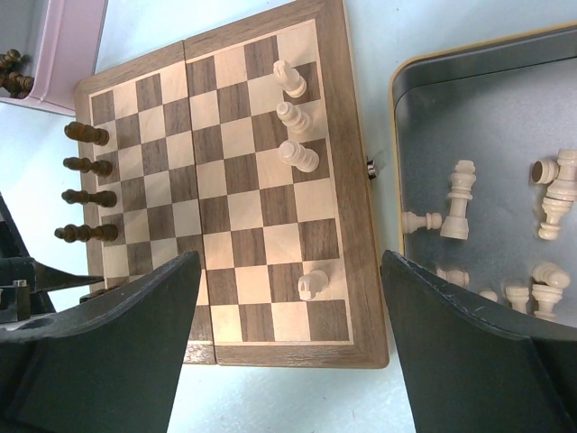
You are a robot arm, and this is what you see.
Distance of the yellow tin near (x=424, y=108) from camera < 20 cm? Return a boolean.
false
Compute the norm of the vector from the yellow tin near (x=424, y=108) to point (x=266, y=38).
13.7 cm
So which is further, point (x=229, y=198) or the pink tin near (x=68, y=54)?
the pink tin near (x=68, y=54)
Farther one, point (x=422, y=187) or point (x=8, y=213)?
point (x=8, y=213)
